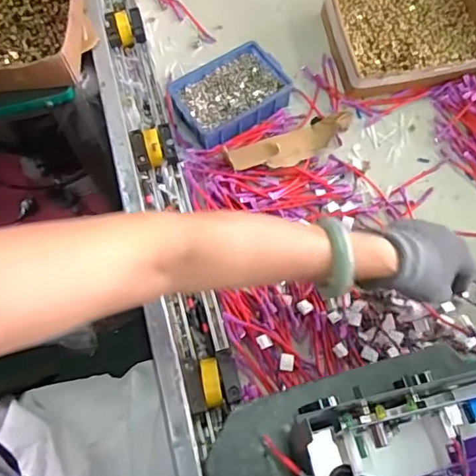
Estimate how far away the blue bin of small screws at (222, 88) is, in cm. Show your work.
Edge pixels: (180, 122), (279, 65)
True size ≈ 15.8 cm
Size in pixels = √((279 − 180)² + (122 − 65)²) = 114 px
Focal length ≈ 530 px
Depth = focal length × true size / size in pixels = 530 × 15.8 / 114 = 73.5 cm
